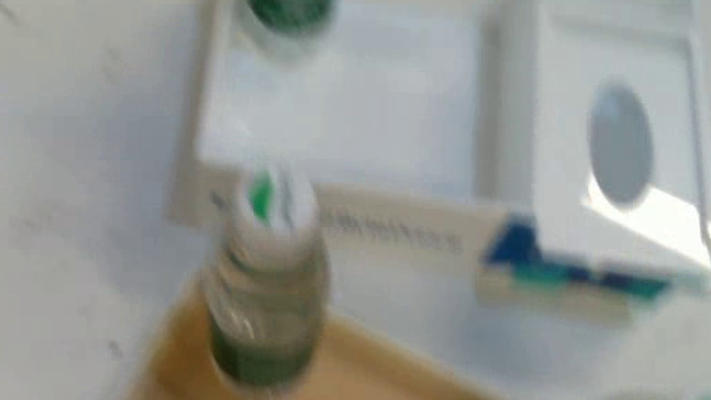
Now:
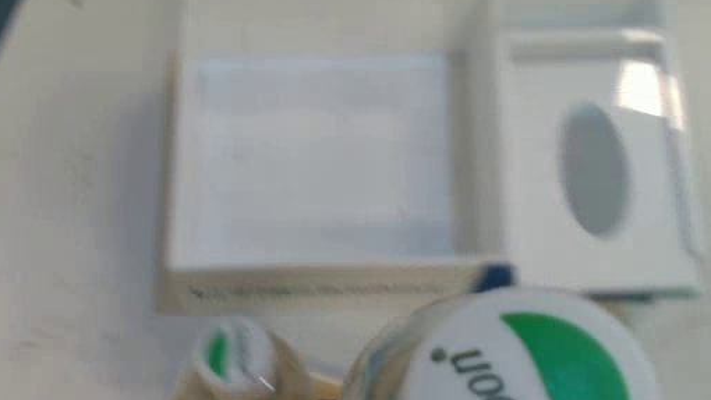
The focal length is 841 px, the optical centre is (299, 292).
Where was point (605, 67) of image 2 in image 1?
[638, 52]
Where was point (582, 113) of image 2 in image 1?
[613, 89]
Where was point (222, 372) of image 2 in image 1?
[264, 217]
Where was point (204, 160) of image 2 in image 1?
[235, 86]
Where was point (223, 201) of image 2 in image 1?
[249, 126]
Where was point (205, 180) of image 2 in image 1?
[234, 104]
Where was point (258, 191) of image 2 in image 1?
[285, 123]
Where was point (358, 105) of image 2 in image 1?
[394, 61]
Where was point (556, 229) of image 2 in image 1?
[579, 190]
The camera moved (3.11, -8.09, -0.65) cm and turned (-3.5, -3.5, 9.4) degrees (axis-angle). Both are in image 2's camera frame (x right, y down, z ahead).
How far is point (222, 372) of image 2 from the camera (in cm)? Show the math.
Match in image 1: (264, 217)
Lens distortion: small
Without the rotation = (264, 217) rotated by (3.5, 3.5, -9.4) degrees = (299, 168)
Disparity in y = 168 - 372 = -204 px
Pixels from centre = 168 - 292 = -124 px
Depth = (focal length × move down - pixels from centre × move ahead) / disparity = (841 × (-8.09) - (-124) × (-0.65)) / (-204) = (-6803.69 - 80.6) / (-204) = -6884.29 / (-204) = 33.7 cm
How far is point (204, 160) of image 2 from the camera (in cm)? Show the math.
Match in image 1: (235, 86)
Lens distortion: small
Without the rotation = (235, 86) rotated by (3.5, 3.5, -9.4) degrees = (248, 41)
Disparity in y = 41 - 160 = -119 px
Pixels from centre = 41 - 292 = -251 px
Depth = (focal length × move down - pixels from centre × move ahead) / disparity = (841 × (-8.09) - (-251) × (-0.65)) / (-119) = (-6803.69 - 163.15) / (-119) = -6966.84 / (-119) = 58.5 cm
